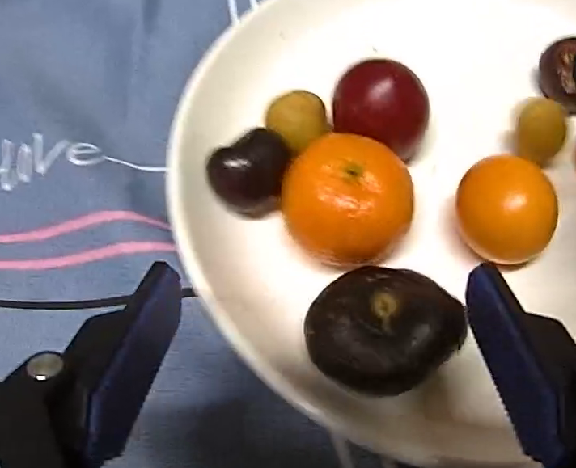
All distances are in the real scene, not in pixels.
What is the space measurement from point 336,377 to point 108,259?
99mm

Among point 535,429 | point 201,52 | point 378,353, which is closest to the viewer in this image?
point 535,429

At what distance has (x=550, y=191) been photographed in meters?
0.152

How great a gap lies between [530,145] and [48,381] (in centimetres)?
18.4

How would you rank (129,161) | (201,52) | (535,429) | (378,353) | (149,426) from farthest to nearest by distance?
(201,52) → (129,161) → (149,426) → (378,353) → (535,429)

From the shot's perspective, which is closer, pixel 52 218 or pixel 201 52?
pixel 52 218

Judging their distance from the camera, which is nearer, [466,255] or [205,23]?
[466,255]

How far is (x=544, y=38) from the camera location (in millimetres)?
227

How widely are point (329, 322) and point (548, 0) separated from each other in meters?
0.214

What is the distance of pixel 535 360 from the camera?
8.0 centimetres

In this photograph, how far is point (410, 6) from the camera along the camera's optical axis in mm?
237

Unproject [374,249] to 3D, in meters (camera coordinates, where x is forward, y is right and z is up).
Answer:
(0.161, 0.028, -0.005)

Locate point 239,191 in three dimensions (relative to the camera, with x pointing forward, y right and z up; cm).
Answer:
(17.9, -1.7, 1.5)

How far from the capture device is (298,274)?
180mm

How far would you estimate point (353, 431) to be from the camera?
0.413ft

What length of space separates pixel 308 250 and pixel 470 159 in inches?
3.35

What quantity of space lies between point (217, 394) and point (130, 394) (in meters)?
0.081

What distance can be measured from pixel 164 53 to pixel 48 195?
0.339 feet

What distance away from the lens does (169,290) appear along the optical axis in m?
0.110

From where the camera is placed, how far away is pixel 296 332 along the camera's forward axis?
0.160 meters

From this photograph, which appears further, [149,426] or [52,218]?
[52,218]

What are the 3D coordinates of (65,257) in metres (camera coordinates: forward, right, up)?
(0.195, -0.093, -0.013)

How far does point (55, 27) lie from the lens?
274 millimetres
